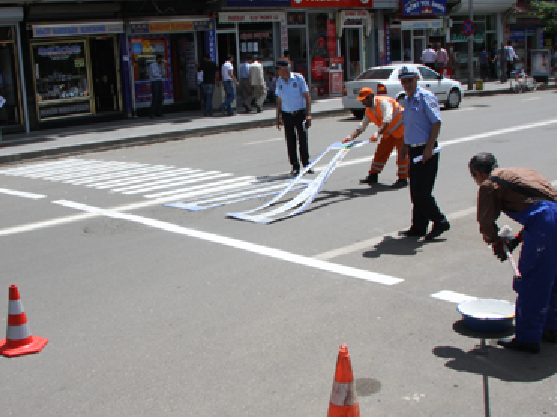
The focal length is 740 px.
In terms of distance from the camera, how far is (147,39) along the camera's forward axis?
2451 cm

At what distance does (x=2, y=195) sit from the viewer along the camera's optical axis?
39.0 feet

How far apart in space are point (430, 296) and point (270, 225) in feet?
10.0

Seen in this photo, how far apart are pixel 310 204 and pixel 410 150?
6.89 ft

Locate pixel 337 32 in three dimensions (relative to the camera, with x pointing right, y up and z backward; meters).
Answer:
(2.40, 7.32, -31.14)

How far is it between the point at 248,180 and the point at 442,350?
719 centimetres

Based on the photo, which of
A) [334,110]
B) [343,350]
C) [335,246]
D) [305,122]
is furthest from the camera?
[334,110]

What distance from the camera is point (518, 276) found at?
5.13 metres

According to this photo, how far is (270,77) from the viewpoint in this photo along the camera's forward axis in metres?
28.1

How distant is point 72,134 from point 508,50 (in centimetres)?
2313

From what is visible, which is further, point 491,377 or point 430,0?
point 430,0

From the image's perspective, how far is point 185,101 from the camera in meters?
26.1

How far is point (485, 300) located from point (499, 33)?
39077mm

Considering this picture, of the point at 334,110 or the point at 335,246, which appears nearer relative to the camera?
the point at 335,246

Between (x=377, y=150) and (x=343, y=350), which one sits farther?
(x=377, y=150)

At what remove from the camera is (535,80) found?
35416 mm

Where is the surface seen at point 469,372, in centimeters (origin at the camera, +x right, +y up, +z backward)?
(123, -106, -496)

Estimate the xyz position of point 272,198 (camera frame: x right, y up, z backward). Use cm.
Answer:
(-9, 14, -1052)

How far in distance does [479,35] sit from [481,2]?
6.59 ft

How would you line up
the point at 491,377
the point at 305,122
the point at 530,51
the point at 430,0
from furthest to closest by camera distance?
1. the point at 530,51
2. the point at 430,0
3. the point at 305,122
4. the point at 491,377

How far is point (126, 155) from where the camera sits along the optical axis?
16.8 m

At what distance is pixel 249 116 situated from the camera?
23.6m

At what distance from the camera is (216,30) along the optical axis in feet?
86.2
